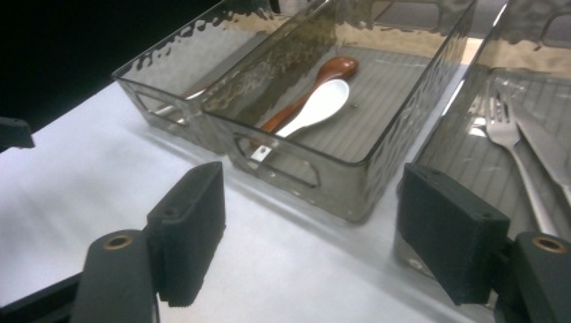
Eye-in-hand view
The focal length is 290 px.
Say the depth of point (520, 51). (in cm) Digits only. 29.4
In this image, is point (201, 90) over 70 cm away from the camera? no
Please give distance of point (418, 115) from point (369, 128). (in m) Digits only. 0.056
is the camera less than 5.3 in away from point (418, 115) no
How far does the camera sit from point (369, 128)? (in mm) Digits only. 298
